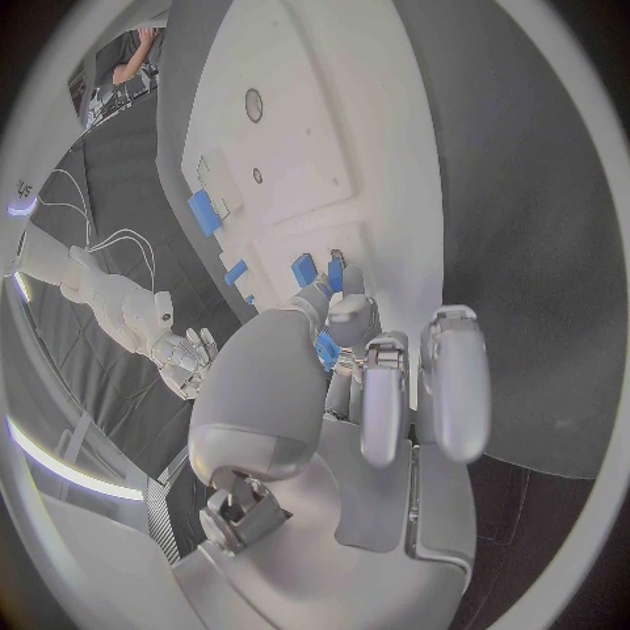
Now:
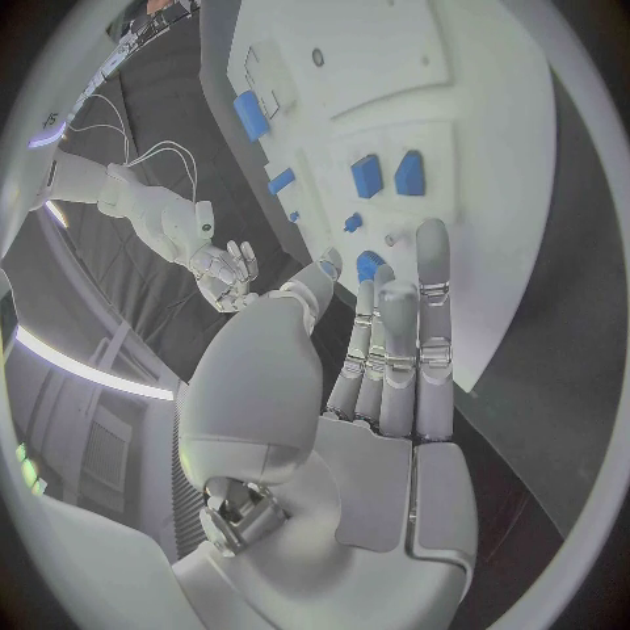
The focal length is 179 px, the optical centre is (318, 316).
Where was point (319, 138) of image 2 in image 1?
[264, 238]
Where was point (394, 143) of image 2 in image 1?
[322, 245]
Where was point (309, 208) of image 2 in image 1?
[262, 291]
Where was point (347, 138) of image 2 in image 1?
[286, 240]
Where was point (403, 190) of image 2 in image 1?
[331, 281]
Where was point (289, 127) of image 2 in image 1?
[239, 227]
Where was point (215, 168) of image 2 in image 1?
[171, 254]
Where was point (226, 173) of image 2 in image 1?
[181, 259]
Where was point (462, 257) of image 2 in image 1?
[389, 315]
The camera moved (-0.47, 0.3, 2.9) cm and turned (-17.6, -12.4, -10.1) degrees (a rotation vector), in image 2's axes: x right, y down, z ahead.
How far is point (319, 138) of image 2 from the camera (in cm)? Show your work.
Same point in image 1: (264, 238)
Lens distortion: too large to triangulate
Depth: about 14.2 cm
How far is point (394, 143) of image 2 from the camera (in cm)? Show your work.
Same point in image 1: (322, 245)
Lens distortion: too large to triangulate
Depth: about 8.5 cm
